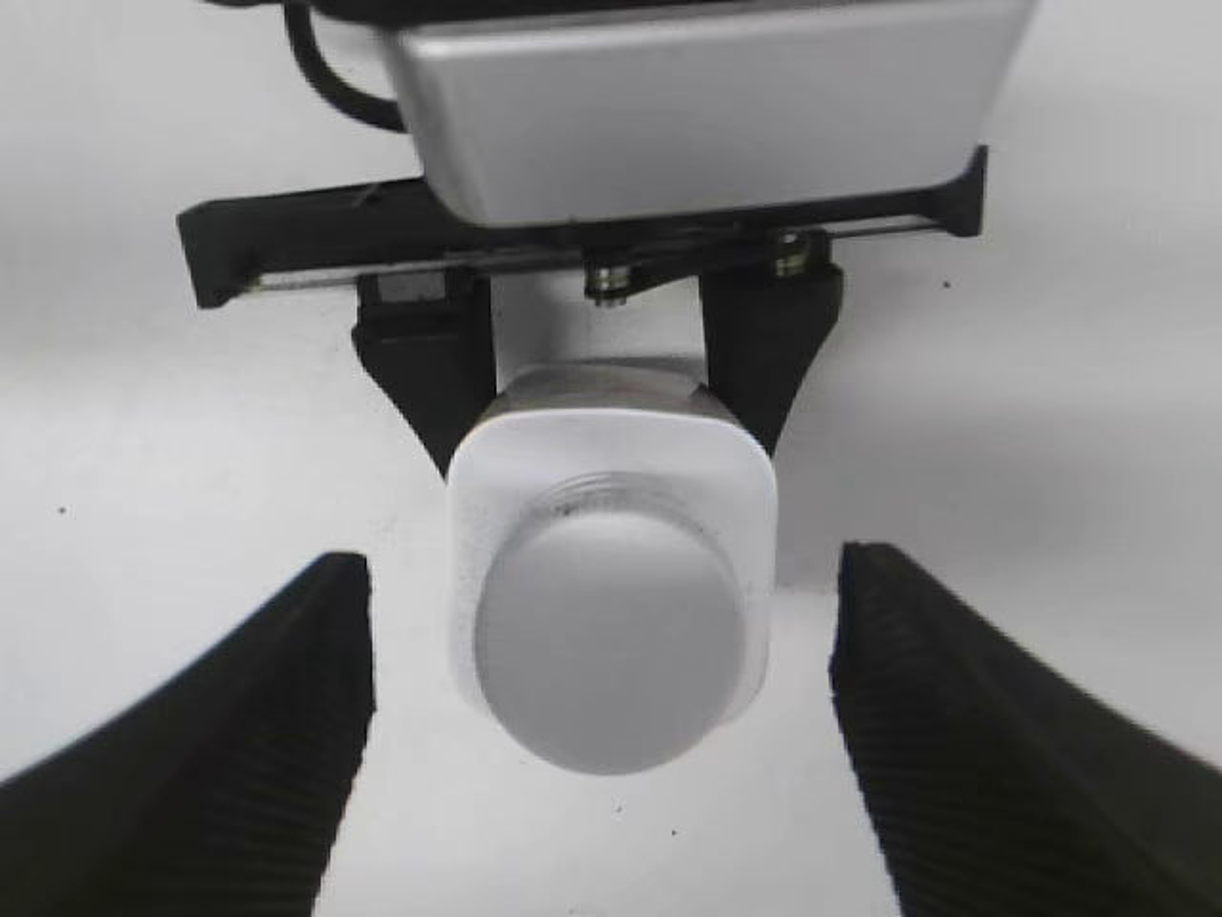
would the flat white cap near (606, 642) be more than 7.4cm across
No.
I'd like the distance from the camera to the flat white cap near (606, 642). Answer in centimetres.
Around 12.8cm.
